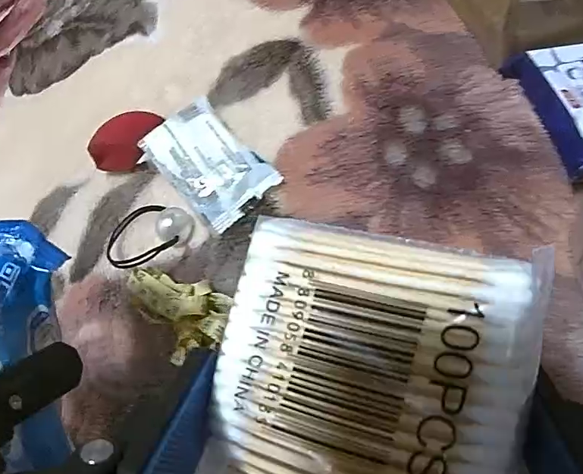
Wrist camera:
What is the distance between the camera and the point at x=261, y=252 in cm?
roughly 11.4 centimeters
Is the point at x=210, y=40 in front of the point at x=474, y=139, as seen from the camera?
no
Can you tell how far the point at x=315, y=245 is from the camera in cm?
roughly 10.9 centimeters
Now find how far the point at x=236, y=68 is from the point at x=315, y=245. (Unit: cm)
roughly 26.0 centimeters
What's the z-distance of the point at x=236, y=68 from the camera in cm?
roughly 33.1 centimeters
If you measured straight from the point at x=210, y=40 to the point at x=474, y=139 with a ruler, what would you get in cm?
roughly 22.6 centimeters
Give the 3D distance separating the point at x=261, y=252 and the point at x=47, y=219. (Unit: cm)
roughly 28.1 centimeters
